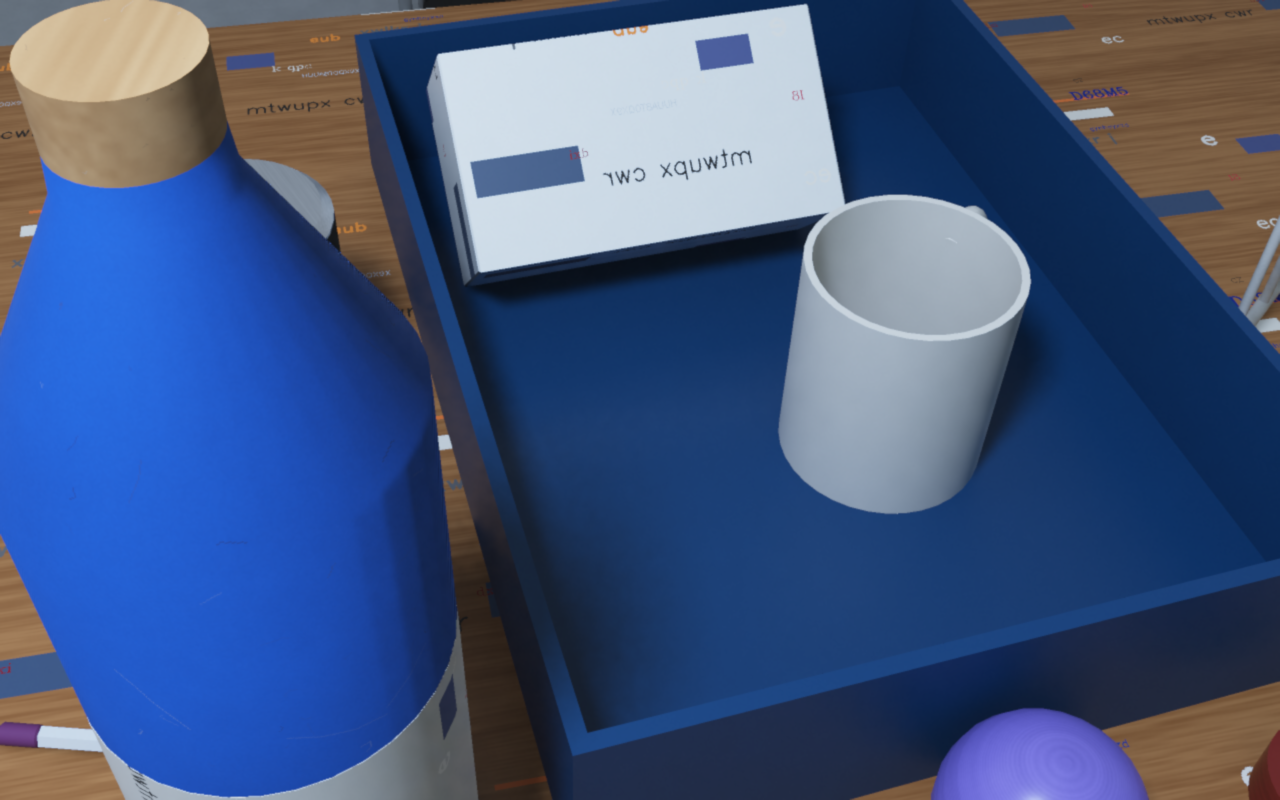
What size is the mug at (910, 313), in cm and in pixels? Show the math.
Real size: about 12.5 cm
Opposite edges: (881, 512), (927, 198)
Apparent size = sqrt((927 - 881)^2 + (512 - 198)^2) = 317 px
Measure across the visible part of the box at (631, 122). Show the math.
Real size: about 9.7 cm
Opposite edges: (615, 30), (654, 253)
Apparent size = sqrt((654 - 615)^2 + (253 - 30)^2) = 226 px
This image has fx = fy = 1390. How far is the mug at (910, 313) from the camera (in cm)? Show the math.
Distance from the camera = focal length * real size / apparent size = 1390 * 12.5 / 317 = 54.8 cm
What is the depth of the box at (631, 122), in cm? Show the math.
Distance from the camera = focal length * real size / apparent size = 1390 * 9.7 / 226 = 59.7 cm
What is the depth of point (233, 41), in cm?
79.4
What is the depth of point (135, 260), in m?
0.227
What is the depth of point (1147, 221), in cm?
58.0
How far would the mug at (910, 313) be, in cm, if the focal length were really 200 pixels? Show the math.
Distance from the camera = focal length * real size / apparent size = 200 * 12.5 / 317 = 7.9 cm
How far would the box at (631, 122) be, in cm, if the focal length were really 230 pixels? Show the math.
Distance from the camera = focal length * real size / apparent size = 230 * 9.7 / 226 = 9.9 cm
